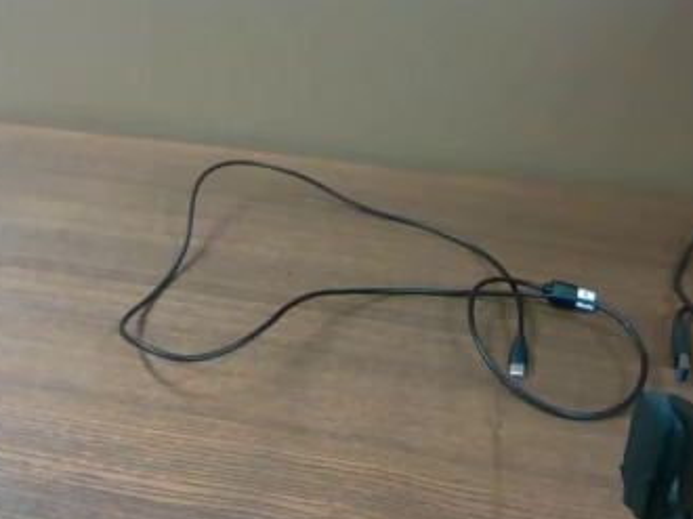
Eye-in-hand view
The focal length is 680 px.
Operator: Tell me how much farther the gripper must advance to line up with the small connector @ (519,354). In millimeters, please.
Robot: 248
Operator: which way to nudge the arm for the small connector @ (519,354), left or right
Robot: right
